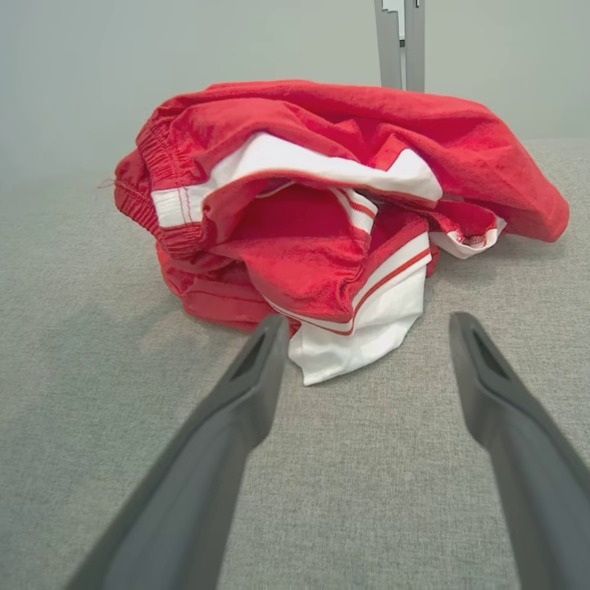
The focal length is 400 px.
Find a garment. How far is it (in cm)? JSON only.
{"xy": [301, 185], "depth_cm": 22.5}
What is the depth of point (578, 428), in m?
0.21
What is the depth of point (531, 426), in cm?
7.3
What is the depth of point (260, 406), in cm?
8.5
